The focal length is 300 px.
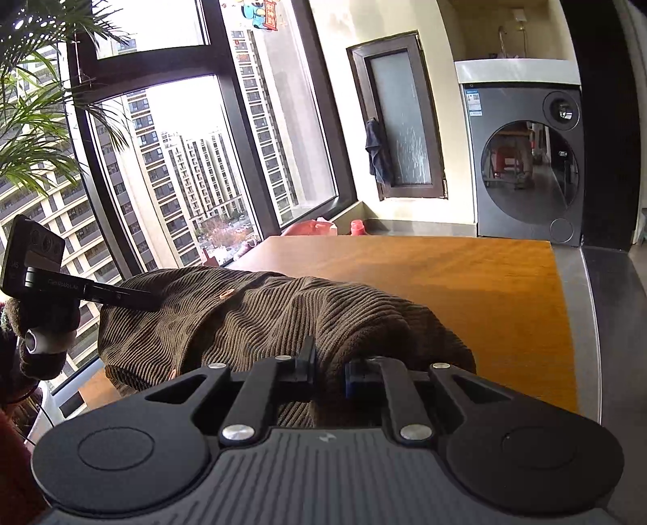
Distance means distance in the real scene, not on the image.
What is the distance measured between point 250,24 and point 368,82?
72.9cm

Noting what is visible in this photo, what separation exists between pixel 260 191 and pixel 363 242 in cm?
90.0

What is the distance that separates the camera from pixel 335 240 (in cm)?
59.6

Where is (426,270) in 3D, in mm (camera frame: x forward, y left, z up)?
(424, -143, 6)

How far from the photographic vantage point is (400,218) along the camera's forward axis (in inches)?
70.41

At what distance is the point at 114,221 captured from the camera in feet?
2.69

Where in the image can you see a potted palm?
(37, 101)

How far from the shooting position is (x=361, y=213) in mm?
1874

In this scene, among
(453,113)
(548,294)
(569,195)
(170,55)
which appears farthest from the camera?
(453,113)

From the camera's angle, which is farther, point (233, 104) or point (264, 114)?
point (264, 114)

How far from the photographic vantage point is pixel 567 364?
0.691ft

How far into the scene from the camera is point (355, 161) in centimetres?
175.3

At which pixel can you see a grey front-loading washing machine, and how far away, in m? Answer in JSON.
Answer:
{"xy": [526, 170], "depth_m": 1.141}

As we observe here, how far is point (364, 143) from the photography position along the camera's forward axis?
5.449 feet

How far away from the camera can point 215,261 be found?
1245mm

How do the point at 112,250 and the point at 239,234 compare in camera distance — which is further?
the point at 239,234

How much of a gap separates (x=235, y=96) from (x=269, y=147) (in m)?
0.38

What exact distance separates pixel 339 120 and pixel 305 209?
1.932ft

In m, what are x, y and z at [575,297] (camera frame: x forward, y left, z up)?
(0.911, -1.000, -0.091)
